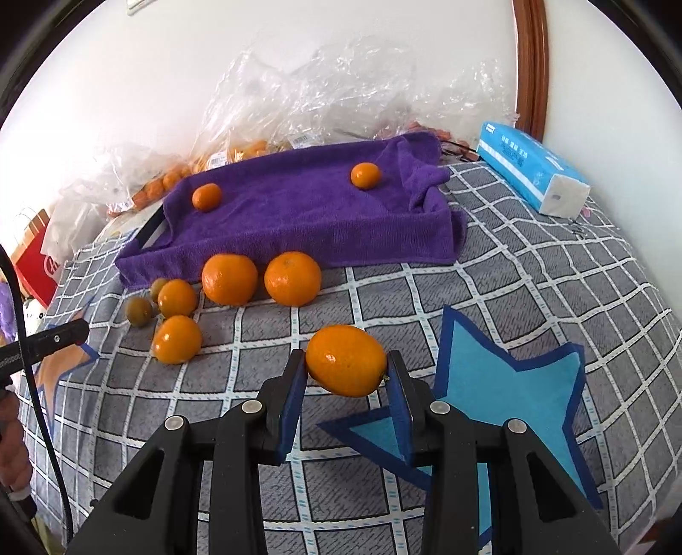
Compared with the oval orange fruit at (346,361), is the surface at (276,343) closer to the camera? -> No
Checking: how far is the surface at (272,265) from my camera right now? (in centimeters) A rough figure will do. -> It's 18 cm away.
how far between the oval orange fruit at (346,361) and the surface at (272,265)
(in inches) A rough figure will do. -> About 4 in.
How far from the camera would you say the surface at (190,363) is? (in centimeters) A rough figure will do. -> It's roughly 16 cm from the lens.
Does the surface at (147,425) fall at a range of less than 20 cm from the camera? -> Yes
